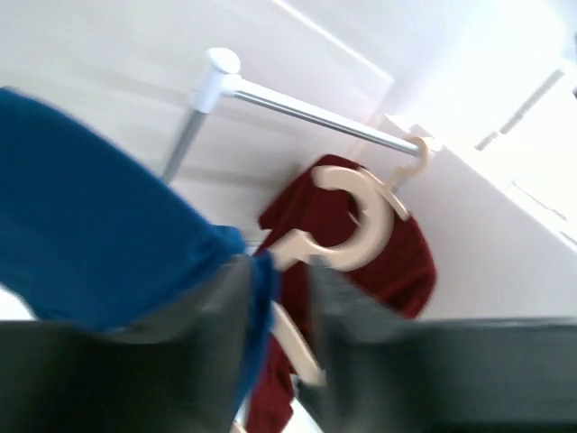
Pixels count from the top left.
the spot at pixel column 333, row 164-the t-shirt at pixel column 80, row 234 closer to camera ... the t-shirt at pixel column 80, row 234
nearer item, the spot at pixel column 266, row 96 vs the spot at pixel column 224, row 123 ... the spot at pixel column 266, row 96
camera depth of the spot at pixel column 143, row 39 ... 517 millimetres
